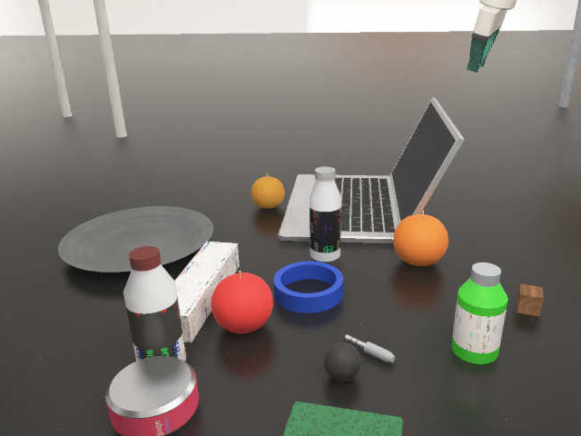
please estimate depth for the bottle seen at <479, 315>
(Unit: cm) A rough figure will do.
54 centimetres.

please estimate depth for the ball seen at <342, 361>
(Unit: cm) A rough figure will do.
53 centimetres.

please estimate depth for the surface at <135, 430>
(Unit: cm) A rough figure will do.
48 centimetres.

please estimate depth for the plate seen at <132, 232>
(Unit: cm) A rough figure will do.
90 centimetres.

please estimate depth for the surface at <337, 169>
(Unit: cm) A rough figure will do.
118 centimetres.

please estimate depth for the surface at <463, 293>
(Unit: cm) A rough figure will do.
55 centimetres.

